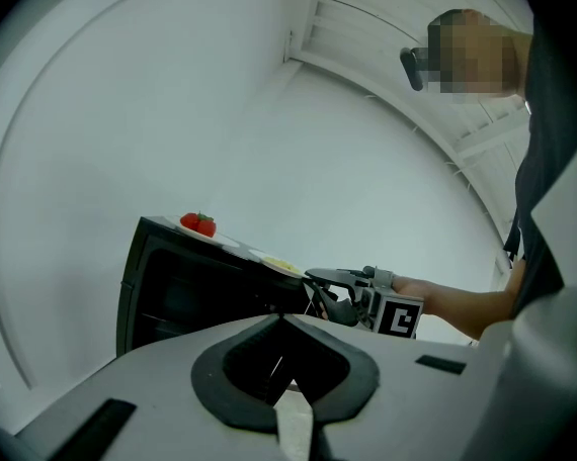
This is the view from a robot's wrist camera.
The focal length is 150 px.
depth at pixel (368, 256) - 42 in
camera-to-pixel (242, 119) distance - 37 in
point-to-point distance pixel (357, 129)–pixel (237, 341) - 58 in
distant one of pixel (237, 341), pixel (357, 129) - pixel (357, 129)
